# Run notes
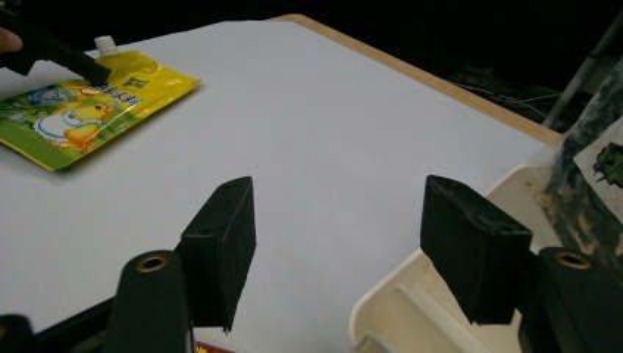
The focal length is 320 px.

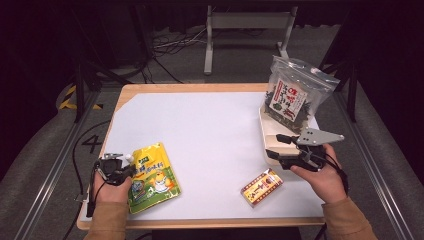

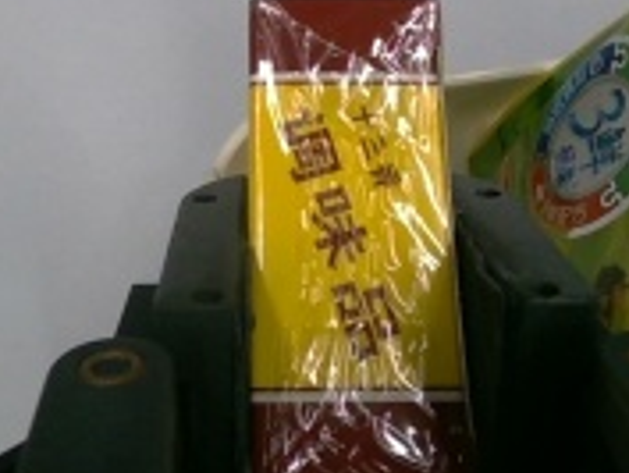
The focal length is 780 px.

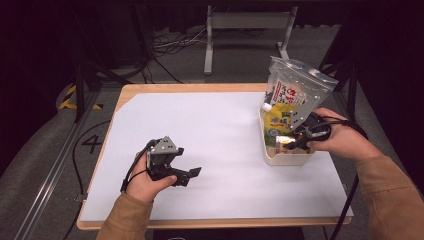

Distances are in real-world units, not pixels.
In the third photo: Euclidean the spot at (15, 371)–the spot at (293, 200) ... 0.16m.
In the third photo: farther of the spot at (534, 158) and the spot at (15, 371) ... The spot at (15, 371).
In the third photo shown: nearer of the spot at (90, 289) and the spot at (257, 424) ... The spot at (257, 424).
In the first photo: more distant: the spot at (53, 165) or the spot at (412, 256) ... The spot at (53, 165).
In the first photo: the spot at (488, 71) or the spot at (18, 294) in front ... The spot at (18, 294).
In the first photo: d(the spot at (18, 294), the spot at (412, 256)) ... 0.26m.
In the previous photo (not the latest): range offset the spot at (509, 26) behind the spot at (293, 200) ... 0.16m.
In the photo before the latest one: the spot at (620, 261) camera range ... 0.14m.
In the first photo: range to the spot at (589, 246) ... 0.19m.
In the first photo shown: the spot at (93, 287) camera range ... 0.22m.
